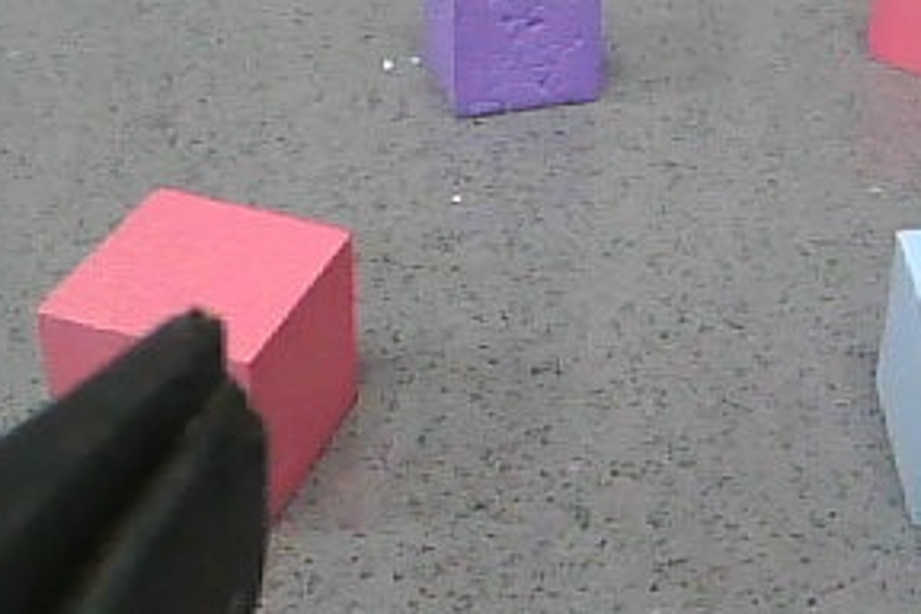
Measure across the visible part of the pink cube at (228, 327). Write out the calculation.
Real size ~ 8.4 cm
Opposite edges: (90, 254), (353, 393)
Size in the image = sqrt((353 - 90)**2 + (393 - 254)**2) = 297 px
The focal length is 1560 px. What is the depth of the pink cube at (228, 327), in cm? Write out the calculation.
Distance = focal length * real size / size in the image = 1560 * 8.4 / 297 = 44.1 cm
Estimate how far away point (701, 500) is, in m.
0.442
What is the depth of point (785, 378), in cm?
49.0
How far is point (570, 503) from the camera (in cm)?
43.9
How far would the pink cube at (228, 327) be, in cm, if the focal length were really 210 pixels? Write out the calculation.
Distance = focal length * real size / size in the image = 210 * 8.4 / 297 = 5.9 cm
